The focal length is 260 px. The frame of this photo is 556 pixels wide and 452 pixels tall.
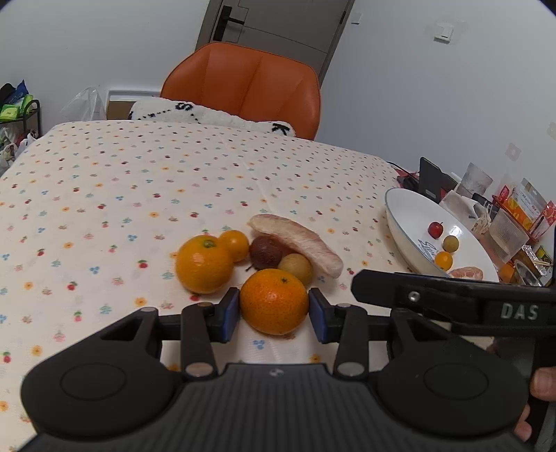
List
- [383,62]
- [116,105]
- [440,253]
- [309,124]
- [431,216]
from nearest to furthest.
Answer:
1. [440,253]
2. [431,216]
3. [309,124]
4. [383,62]
5. [116,105]

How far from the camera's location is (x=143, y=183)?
0.24 m

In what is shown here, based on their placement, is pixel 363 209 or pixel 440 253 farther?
pixel 363 209

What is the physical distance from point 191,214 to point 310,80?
0.62m

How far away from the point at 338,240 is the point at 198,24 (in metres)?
1.54

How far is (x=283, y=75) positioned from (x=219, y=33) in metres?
0.91

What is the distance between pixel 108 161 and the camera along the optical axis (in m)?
0.25

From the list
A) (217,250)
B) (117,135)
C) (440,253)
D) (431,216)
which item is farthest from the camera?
(431,216)

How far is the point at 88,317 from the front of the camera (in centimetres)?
12.1

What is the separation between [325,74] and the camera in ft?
5.01

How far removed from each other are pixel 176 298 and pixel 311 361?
0.10 meters

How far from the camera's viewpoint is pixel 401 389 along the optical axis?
0.05 m

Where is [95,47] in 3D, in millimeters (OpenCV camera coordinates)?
(-1028, -1056, 909)

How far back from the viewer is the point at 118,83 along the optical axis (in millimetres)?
1136

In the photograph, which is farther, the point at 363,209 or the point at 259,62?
the point at 259,62

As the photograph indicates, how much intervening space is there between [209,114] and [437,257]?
624 millimetres

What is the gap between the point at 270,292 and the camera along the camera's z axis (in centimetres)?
14.0

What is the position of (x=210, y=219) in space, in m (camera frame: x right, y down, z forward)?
(-0.059, -0.011, 0.226)

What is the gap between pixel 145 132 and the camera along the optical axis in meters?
0.33

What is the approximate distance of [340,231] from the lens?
0.28 metres

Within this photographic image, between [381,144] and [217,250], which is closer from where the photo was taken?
[217,250]

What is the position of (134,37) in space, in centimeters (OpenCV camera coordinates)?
(-80.0, -110.6, 98.4)

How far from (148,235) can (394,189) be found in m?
0.30
